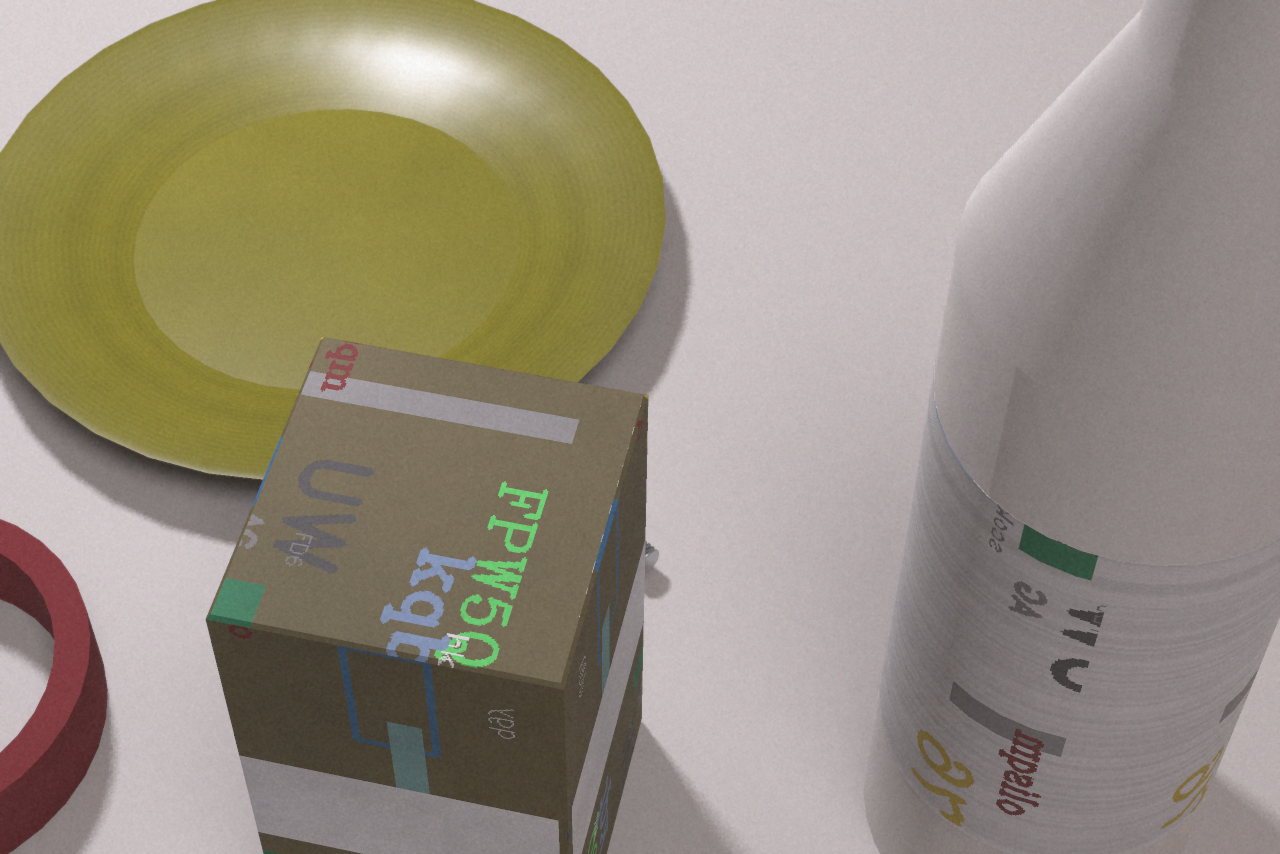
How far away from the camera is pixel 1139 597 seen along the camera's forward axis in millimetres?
407

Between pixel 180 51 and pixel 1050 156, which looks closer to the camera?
pixel 1050 156

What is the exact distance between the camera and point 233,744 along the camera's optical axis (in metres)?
0.547

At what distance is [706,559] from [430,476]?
154 millimetres

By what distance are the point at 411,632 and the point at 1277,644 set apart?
0.822 feet

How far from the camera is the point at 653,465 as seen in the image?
60.1 centimetres

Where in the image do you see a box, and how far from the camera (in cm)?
(439, 611), 42.2 cm

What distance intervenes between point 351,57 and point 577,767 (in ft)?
0.992

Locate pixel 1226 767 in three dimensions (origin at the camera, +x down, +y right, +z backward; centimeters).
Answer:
(8.1, 14.0, -54.6)

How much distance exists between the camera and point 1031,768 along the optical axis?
1.504 ft

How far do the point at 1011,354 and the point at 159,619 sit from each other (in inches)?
10.59

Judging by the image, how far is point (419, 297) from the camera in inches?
24.89

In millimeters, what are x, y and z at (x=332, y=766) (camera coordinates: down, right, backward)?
(68, -61, -454)

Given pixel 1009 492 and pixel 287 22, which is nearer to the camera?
pixel 1009 492

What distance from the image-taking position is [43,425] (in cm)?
60.8

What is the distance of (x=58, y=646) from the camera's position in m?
0.535

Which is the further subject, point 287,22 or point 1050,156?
point 287,22

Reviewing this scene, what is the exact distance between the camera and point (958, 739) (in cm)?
46.6
